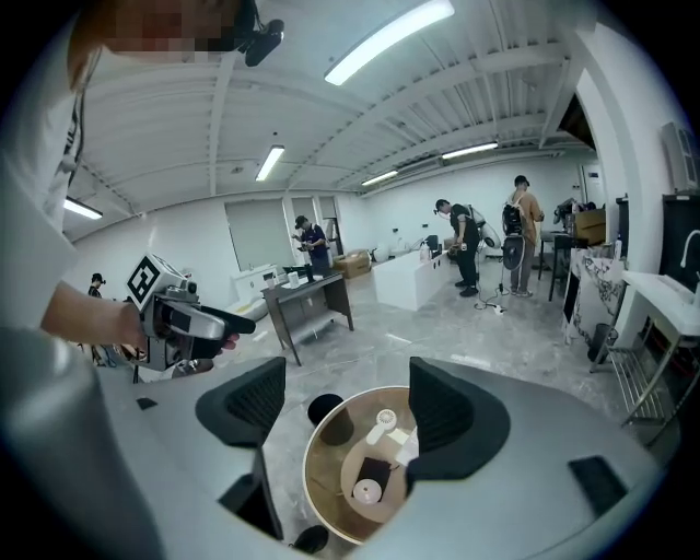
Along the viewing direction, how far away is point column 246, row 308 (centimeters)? 278.9 centimeters.
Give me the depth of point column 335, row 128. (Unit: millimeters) 2145 millimeters.
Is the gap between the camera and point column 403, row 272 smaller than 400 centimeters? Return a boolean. True
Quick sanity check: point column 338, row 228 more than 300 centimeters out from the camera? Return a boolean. True
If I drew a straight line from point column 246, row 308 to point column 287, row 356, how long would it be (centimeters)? 164.7 centimeters.
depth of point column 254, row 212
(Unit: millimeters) 3818 millimeters.
